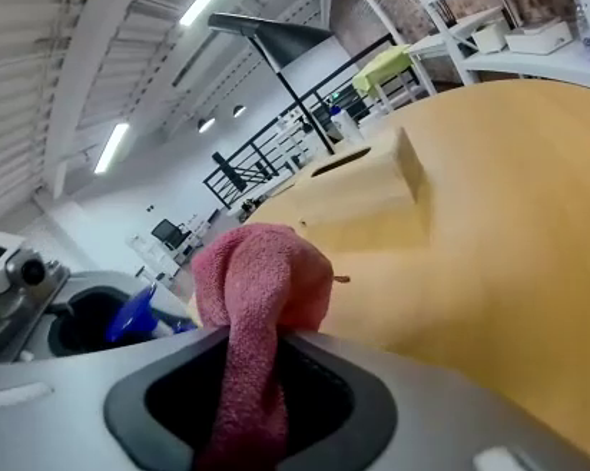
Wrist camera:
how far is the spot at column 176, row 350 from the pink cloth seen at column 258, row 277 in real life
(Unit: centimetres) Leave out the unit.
4.7

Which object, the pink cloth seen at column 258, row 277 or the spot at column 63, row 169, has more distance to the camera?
spot at column 63, row 169

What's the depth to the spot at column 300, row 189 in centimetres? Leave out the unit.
41.2

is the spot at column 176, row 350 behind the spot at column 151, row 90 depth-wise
nope

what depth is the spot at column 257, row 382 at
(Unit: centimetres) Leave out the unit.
8.1

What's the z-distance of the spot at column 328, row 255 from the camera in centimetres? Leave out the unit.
34.9

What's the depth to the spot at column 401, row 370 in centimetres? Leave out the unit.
6.7

